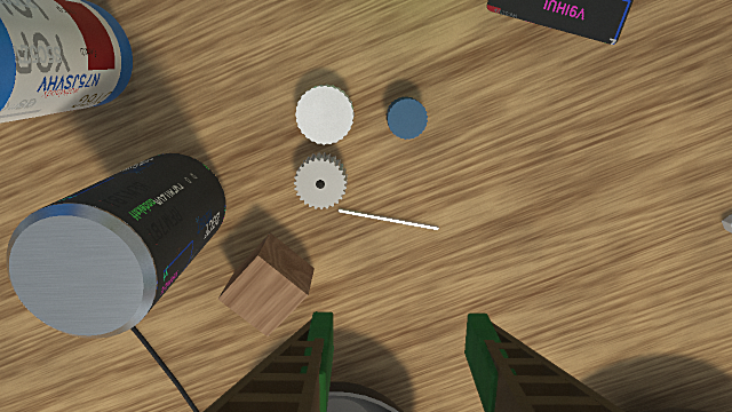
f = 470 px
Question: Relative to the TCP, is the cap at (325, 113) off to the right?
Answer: no

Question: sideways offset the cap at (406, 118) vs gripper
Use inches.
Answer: right 0.6 inches

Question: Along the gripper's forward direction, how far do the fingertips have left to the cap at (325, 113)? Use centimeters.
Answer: 17.9 centimeters

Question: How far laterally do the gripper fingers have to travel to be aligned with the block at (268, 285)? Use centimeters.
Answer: left 7.1 centimeters

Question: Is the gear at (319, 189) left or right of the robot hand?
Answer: left

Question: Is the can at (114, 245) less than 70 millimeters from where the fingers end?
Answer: no

